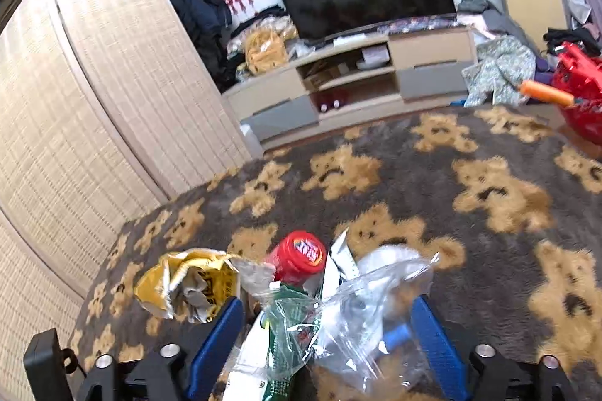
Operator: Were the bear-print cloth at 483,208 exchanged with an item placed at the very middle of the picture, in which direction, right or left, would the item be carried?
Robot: right
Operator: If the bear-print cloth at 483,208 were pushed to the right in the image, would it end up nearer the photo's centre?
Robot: no
